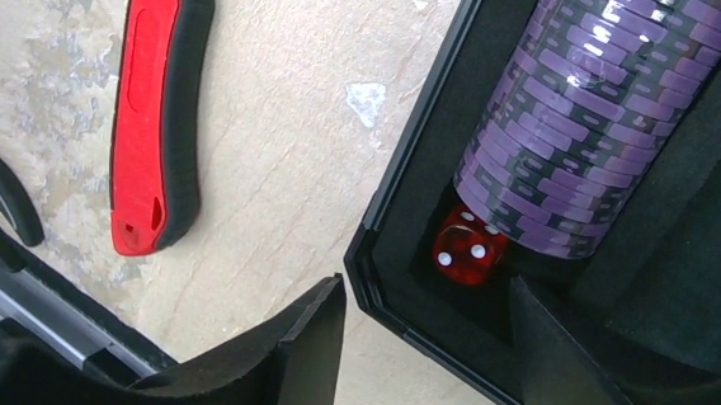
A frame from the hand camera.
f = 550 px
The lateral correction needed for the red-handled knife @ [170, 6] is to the left.
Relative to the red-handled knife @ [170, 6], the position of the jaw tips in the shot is lower.
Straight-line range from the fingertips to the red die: 1.7 cm.
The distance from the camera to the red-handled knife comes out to 21.4 cm.
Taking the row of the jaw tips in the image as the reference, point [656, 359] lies below it.
